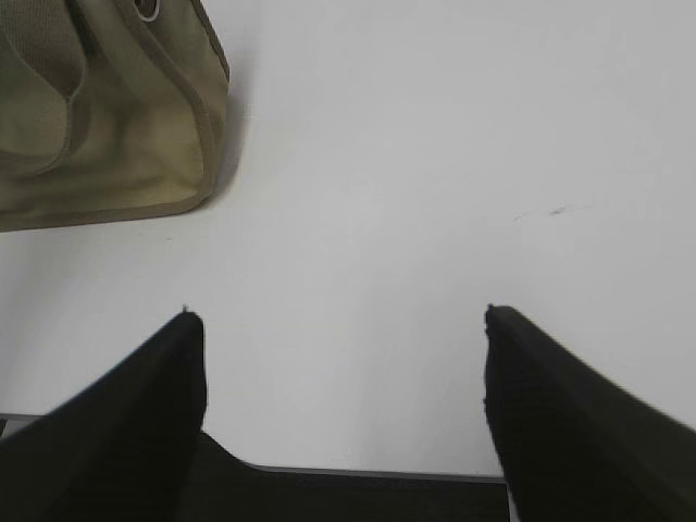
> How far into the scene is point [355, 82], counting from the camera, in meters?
~0.489 meters
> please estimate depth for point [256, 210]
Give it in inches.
~16.6 inches
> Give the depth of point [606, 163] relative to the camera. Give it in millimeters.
~406 millimeters
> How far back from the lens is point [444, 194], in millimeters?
~408 millimeters
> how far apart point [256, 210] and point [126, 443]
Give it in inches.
~13.7 inches
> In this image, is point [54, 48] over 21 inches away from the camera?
No
